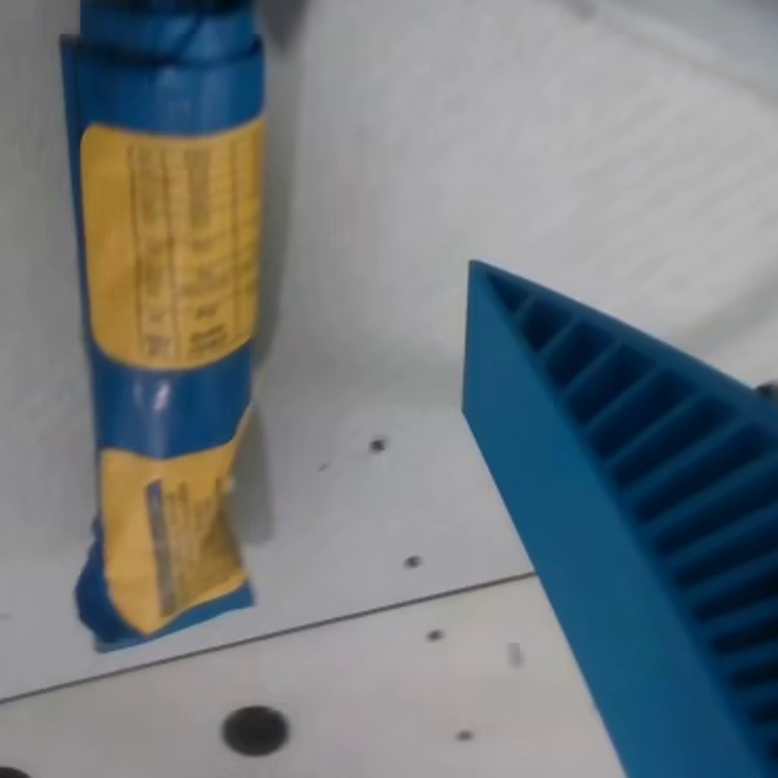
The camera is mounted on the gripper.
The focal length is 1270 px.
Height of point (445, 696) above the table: 0.0 centimetres.
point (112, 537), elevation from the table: 2.7 centimetres.
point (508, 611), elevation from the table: 0.0 centimetres.
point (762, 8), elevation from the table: 1.7 centimetres.
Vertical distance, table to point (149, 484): 3.2 centimetres.
